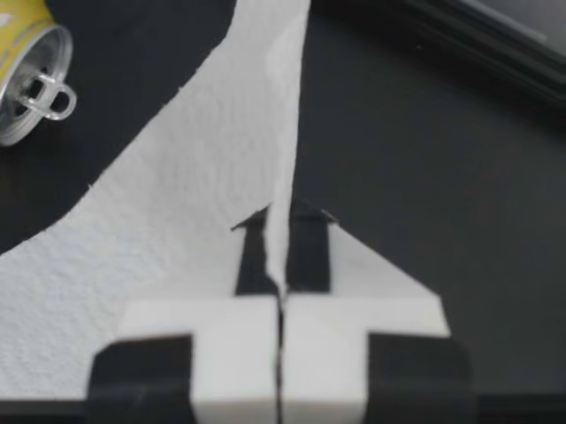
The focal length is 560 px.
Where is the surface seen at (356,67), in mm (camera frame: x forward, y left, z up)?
(327, -44, 89)

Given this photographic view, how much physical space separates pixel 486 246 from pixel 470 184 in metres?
0.04

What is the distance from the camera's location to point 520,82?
0.35m

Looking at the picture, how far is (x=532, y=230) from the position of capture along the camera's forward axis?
0.31 metres

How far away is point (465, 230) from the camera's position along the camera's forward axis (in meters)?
0.30

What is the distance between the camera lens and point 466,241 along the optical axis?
0.30m

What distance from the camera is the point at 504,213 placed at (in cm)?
31.0

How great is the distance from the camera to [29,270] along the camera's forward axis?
22.2cm

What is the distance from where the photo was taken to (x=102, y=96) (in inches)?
10.76

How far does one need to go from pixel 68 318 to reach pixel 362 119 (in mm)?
187

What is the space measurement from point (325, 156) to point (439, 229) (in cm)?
7.1

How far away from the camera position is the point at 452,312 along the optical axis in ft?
0.91

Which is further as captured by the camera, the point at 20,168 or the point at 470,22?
the point at 470,22

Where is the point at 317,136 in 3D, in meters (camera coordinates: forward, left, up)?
(0.301, -0.020, 0.045)

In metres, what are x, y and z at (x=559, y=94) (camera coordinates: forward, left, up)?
(0.353, -0.175, 0.079)

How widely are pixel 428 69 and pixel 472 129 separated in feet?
0.15

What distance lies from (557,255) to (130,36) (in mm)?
257

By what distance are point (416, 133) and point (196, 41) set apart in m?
0.13

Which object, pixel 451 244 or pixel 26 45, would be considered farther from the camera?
pixel 451 244

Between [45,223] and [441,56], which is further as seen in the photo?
[441,56]

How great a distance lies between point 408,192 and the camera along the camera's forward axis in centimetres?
30.1
